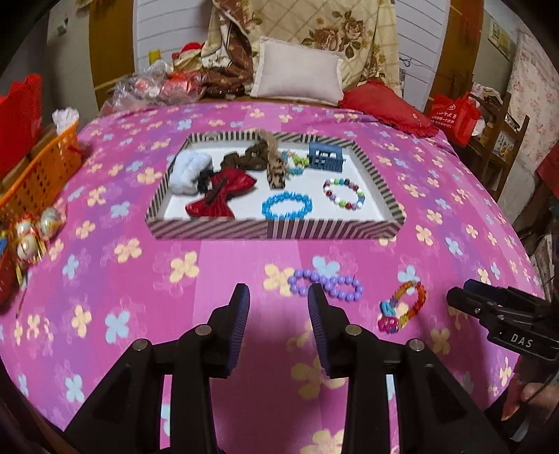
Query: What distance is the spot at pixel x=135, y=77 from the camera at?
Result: Roughly 56.7 centimeters.
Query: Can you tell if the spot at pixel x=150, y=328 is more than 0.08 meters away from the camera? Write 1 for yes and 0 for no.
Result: 1
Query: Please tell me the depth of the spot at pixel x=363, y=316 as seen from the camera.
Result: Roughly 20.2 centimeters.
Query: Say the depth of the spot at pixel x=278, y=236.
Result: Roughly 25.2 centimeters.
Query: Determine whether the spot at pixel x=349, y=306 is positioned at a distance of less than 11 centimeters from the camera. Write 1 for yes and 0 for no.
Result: 0
